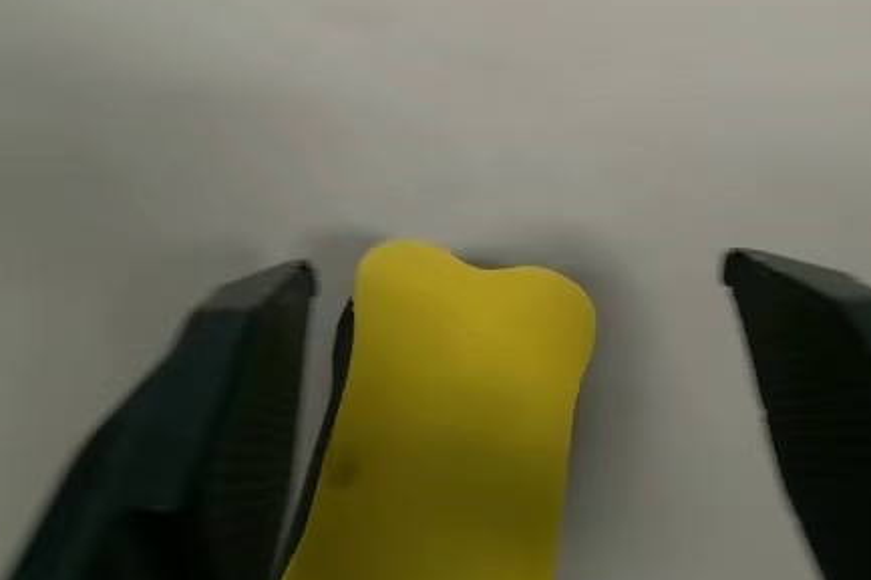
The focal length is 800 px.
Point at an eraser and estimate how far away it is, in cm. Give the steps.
Position in the image: (451, 476)
Edge pixels: (323, 464), (561, 512)
Apparent size = √((561 - 323)² + (512 - 464)²) = 243 px
Actual size ≈ 3.4 cm
Depth = focal length × actual size / apparent size = 800 × 3.4 / 243 = 11.2 cm
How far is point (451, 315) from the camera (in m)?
0.12
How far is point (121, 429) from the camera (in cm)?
6.5
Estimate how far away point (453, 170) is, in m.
0.15
